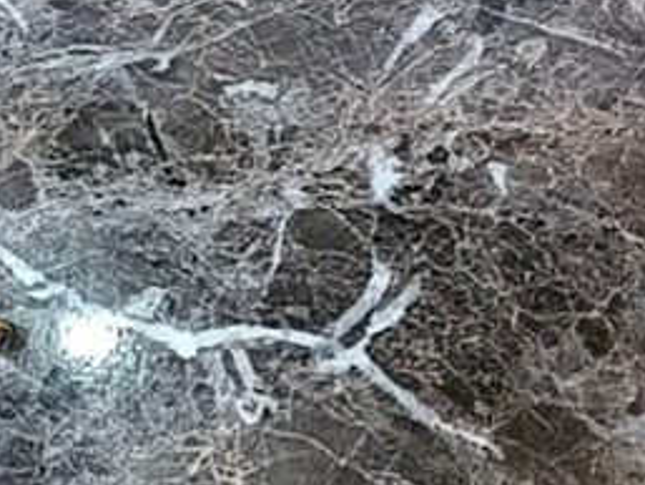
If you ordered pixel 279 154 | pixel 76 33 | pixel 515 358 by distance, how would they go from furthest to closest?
pixel 76 33
pixel 279 154
pixel 515 358

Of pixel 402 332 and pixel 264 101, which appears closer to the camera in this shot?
pixel 402 332

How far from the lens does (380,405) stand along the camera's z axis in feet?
0.710

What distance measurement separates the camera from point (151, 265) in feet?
0.785

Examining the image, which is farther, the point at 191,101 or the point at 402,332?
the point at 191,101

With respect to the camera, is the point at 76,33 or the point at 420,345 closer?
the point at 420,345

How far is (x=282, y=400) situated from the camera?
222 mm

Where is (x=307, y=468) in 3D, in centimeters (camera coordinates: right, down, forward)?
(-0.3, 5.8, 21.7)

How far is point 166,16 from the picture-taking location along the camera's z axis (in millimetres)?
257

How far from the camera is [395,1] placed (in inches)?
9.47

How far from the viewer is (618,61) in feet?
0.727

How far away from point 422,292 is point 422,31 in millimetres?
73

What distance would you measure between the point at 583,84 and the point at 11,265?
174mm

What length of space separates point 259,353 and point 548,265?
0.257 feet

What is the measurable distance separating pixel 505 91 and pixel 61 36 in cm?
14.2

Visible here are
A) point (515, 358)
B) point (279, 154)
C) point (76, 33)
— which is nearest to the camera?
point (515, 358)

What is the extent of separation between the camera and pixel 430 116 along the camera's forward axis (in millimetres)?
231

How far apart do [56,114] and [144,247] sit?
5.5 cm

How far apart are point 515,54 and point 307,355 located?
0.098 meters

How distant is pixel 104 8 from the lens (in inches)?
10.34

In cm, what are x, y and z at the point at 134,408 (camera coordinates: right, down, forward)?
(-5.1, 4.6, 23.1)

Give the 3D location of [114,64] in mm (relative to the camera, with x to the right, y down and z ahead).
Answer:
(-64, -55, 257)

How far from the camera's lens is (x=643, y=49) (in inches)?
8.68
